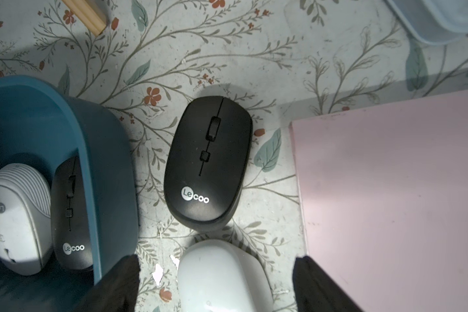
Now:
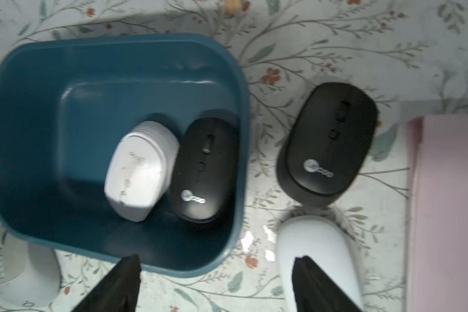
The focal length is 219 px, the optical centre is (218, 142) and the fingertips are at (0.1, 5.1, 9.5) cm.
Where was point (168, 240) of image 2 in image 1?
[66, 291]
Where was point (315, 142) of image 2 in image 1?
[188, 167]
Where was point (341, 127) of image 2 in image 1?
[212, 147]
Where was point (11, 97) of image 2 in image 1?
out of view
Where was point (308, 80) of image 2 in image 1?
[188, 96]
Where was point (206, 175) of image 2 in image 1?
[76, 221]
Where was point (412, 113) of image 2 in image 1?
[291, 116]
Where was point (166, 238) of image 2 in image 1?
[64, 289]
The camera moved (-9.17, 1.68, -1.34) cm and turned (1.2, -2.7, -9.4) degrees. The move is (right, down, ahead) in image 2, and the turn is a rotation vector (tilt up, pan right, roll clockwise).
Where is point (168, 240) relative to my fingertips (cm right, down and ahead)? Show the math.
In image 1: (66, 291)
Lens distortion: small
With the camera's turn undone = (66, 291) rotated by (-1.2, 2.7, 9.4) degrees = (57, 267)
Shift in x = 57 - 168 = -111 px
Pixels from centre = 57 - 218 = -161 px
Depth = (focal length × move right - pixels from centre × move ahead) / shift = (219 × (-9.17) - (-161) × (-1.34)) / (-111) = (-2008.23 - 215.74) / (-111) = -2223.97 / (-111) = 20.0 cm
Right of the camera ≈ -4.5 cm
Down from the camera ≈ 8.4 cm
From the fingertips = (right, down, depth) - fingertips = (-4.5, 8.4, 20.0) - (0.1, 5.1, 9.5) = (-4.6, 3.3, 10.5) cm
Would closing now pinch that exact spot? no
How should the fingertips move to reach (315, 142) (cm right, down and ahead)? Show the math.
In image 1: (188, 167)
Lens distortion: small
With the camera's turn undone = (188, 167) rotated by (-1.2, 2.7, 9.4) degrees = (194, 167)
Shift in x = 194 - 315 = -121 px
Pixels from centre = 194 - 218 = -24 px
Depth = (focal length × move right - pixels from centre × move ahead) / shift = (219 × (-9.17) - (-24) × (-1.34)) / (-121) = (-2008.23 - 32.16) / (-121) = -2040.39 / (-121) = 16.9 cm
Right of the camera = (x - centre x) × depth / focal length = (315 - 218) × 16.9 / 219 = 7.5 cm
Down from the camera = (y - centre y) × depth / focal length = (142 - 142) × 16.9 / 219 = 0.0 cm
From the fingertips = (right, down, depth) - fingertips = (7.5, 0.0, 16.9) - (0.1, 5.1, 9.5) = (7.4, -5.1, 7.4) cm
Would closing now pinch that exact spot? no
